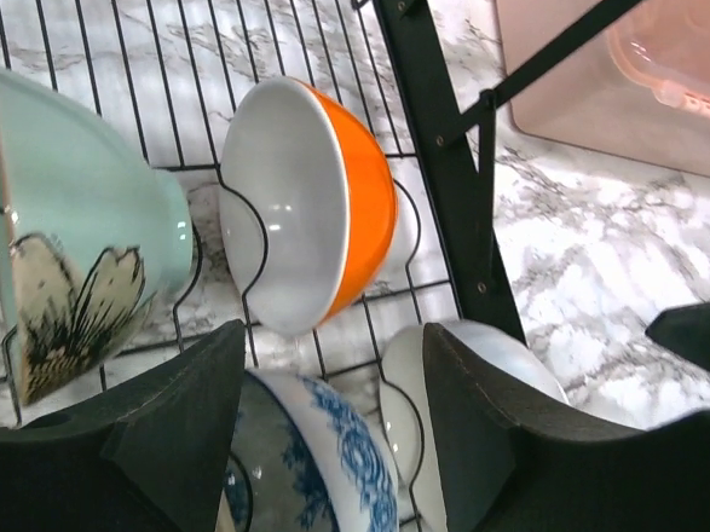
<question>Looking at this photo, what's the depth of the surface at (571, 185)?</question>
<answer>It's roughly 43.2 cm from the lens.</answer>
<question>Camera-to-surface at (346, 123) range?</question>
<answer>I'd estimate 19.5 cm.</answer>
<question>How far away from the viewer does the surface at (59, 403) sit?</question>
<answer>22.4 cm from the camera.</answer>
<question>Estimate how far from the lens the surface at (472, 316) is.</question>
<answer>That's 29.7 cm.</answer>
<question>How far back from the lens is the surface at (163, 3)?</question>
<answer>Looks like 29.5 cm.</answer>
